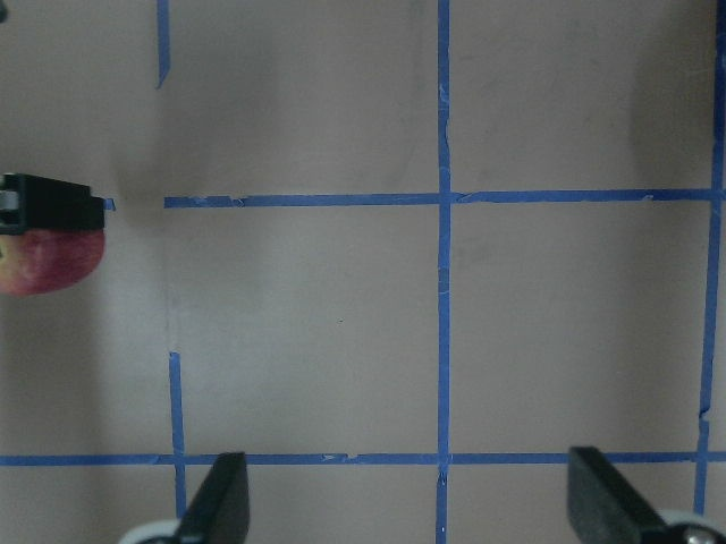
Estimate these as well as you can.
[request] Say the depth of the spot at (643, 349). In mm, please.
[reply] That's 476 mm.
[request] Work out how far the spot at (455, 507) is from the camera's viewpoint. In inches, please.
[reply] It's roughly 19.5 in from the lens.
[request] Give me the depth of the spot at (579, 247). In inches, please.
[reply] Depth: 18.4 in.
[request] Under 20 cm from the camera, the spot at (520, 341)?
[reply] nope
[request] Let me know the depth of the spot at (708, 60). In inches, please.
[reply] Roughly 17.7 in.
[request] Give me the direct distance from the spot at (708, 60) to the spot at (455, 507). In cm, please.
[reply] Straight line: 45.7 cm.
